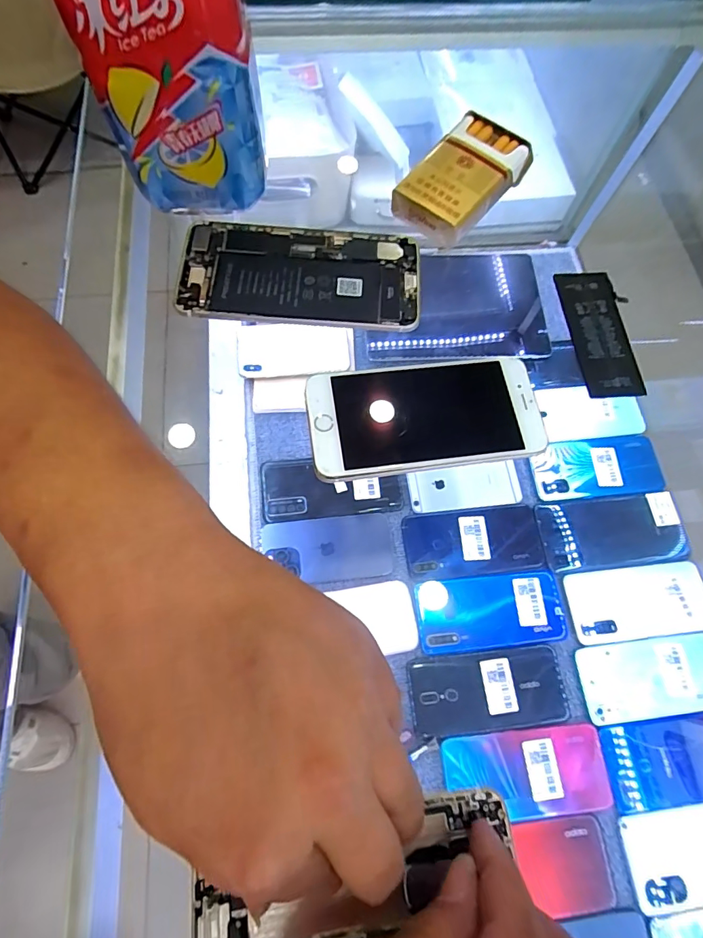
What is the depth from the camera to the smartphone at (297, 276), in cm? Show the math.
Edges: (181, 267), (420, 286)
Actual span across the line of sight ≈ 15.9 cm
Apparent span = √((420 − 181)² + (286 − 267)²) = 240 px
Focal length ≈ 450 px
Depth = focal length × actual span ÷ apparent span = 450 × 15.9 ÷ 240 = 29.8 cm
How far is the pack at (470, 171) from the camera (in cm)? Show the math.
Edges: (510, 131), (416, 227)
Actual span across the line of sight ≈ 9.4 cm
Apparent span = √((510 − 416)² + (227 − 131)²) = 134 px
Depth = focal length × actual span ÷ apparent span = 450 × 9.4 ÷ 134 = 31.6 cm
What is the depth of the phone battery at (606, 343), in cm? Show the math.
Edges: (583, 272), (619, 397)
Actual span across the line of sight ≈ 8.6 cm
Apparent span = √((619 − 583)² + (397 − 272)²) = 130 px
Depth = focal length × actual span ÷ apparent span = 450 × 8.6 ÷ 130 = 29.8 cm
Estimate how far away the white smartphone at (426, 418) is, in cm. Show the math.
Edges: (309, 431), (536, 400)
Actual span across the line of sight ≈ 13.3 cm
Apparent span = √((536 − 309)² + (431 − 400)²) = 229 px
Depth = focal length × actual span ÷ apparent span = 450 × 13.3 ÷ 229 = 26.1 cm
